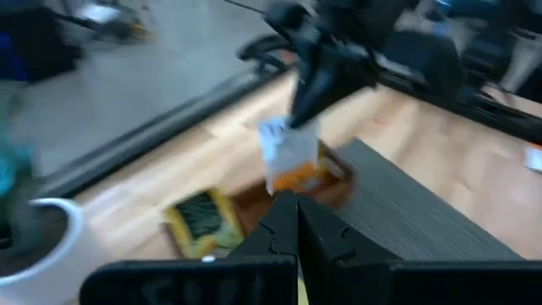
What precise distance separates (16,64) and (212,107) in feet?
7.885

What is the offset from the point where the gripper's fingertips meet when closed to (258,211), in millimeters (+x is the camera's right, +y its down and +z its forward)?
(-31, 59, 271)

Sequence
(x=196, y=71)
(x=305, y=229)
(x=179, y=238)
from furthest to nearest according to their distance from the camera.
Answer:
1. (x=196, y=71)
2. (x=179, y=238)
3. (x=305, y=229)

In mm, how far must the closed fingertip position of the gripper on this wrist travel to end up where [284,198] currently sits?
14

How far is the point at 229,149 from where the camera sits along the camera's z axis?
0.477m

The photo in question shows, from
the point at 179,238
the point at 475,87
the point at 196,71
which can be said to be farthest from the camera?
the point at 196,71

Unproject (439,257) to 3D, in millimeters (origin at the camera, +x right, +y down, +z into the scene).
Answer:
(214, 133, 350)

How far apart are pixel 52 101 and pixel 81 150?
27.10 inches

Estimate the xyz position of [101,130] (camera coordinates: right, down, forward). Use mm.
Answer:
(-1144, -166, 1807)

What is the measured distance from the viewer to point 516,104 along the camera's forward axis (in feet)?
1.988

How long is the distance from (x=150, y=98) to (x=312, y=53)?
6.959 ft

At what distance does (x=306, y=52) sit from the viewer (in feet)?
0.768

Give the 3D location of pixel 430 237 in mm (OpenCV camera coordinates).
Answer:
(214, 113, 371)

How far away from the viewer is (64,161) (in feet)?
5.243

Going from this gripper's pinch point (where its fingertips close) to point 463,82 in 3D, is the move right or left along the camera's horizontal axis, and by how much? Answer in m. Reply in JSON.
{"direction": "right", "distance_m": 0.119}

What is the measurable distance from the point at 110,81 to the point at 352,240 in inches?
103.76

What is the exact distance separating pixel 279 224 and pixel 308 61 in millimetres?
189

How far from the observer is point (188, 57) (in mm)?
2582

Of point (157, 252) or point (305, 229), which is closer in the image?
point (305, 229)

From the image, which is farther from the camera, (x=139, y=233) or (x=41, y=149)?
(x=41, y=149)

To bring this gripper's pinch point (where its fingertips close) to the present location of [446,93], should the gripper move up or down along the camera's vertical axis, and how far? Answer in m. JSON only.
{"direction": "up", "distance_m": 0.059}

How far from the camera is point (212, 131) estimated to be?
0.508 meters

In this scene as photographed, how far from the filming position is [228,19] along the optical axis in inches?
129.96

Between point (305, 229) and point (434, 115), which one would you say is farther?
point (434, 115)

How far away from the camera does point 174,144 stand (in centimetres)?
47.8

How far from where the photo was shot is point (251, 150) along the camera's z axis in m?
0.478

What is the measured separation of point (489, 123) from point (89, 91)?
247.8 centimetres
